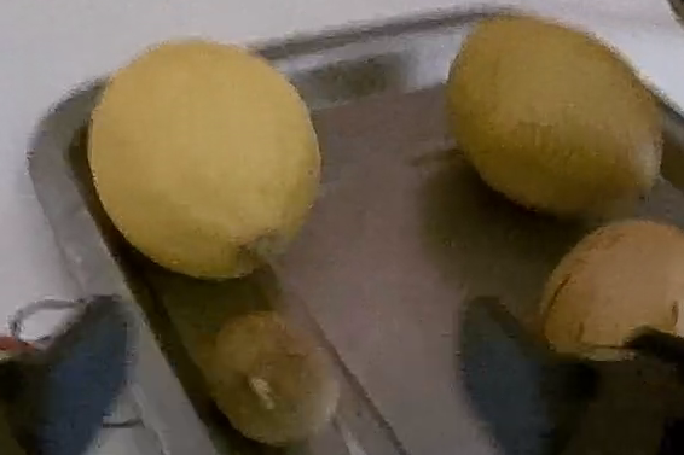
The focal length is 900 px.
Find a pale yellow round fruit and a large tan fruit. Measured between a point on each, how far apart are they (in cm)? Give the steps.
Pale yellow round fruit: pixel (632, 275), depth ≈ 19.5 cm
Large tan fruit: pixel (202, 145), depth ≈ 19.9 cm
Gap across the image ≈ 10.4 cm
Depth gap = 19.9 - 19.5 = 0.4 cm
Straight-line distance = √(gap across the image² + depth gap²) = √(10.4² + 0.4²) = 10.4 cm
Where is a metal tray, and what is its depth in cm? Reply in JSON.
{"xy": [404, 238], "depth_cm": 24.5}
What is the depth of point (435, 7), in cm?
35.1
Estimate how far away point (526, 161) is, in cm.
23.8
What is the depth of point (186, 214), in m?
0.197
